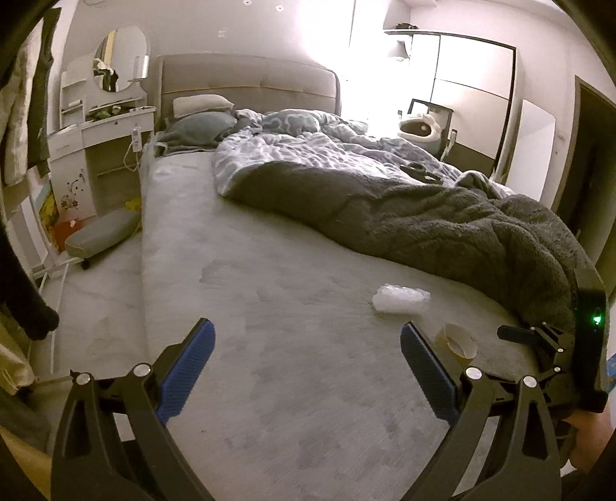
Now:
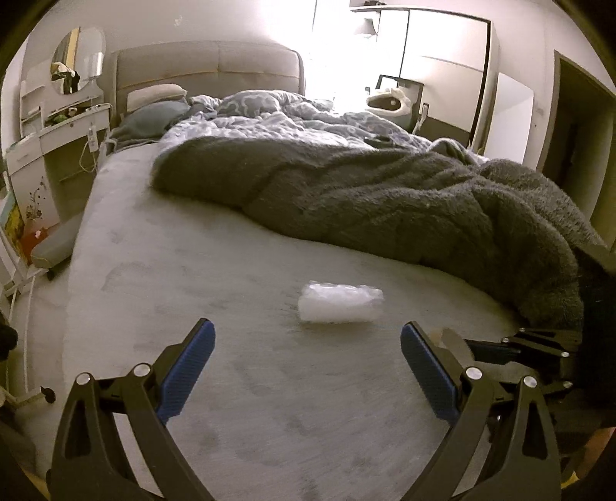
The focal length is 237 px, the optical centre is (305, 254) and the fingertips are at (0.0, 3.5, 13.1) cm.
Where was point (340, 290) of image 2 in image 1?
[405, 290]
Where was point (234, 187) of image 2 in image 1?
[314, 208]
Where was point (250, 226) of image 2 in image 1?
[325, 241]
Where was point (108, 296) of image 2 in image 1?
[209, 286]
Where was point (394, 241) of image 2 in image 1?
[434, 261]
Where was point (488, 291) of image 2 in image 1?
[499, 301]
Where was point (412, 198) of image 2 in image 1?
[448, 229]
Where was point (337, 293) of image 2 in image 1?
[403, 292]
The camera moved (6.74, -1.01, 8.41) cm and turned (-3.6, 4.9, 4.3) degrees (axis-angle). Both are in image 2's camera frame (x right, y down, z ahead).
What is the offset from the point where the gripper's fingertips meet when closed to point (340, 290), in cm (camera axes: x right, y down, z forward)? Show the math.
In image 1: (405, 290)
Lens distortion: too large to triangulate
Estimated depth ≈ 18.0 cm
Right of the camera = (x - centre x) * depth / focal length = (340 - 305) * 18.0 / 237 = 2.7 cm
Down from the camera = (y - centre y) * depth / focal length = (290 - 254) * 18.0 / 237 = 2.7 cm
From the fingertips = (right, down, depth) - fingertips = (2.7, 2.7, 18.0) - (0.0, 3.5, 13.1) = (2.7, -0.8, 4.9) cm
Is that point where the fingertips would close? no
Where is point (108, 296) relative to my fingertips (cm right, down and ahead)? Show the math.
In image 1: (209, 286)
Lens distortion: too large to triangulate
Estimated depth ≈ 18.0 cm
Right of the camera ≈ -20.6 cm
Down from the camera ≈ 4.4 cm
From the fingertips = (right, down, depth) - fingertips = (-20.6, 4.4, 18.0) - (0.0, 3.5, 13.1) = (-20.6, 0.9, 4.9) cm
Is that point where the fingertips would close? no
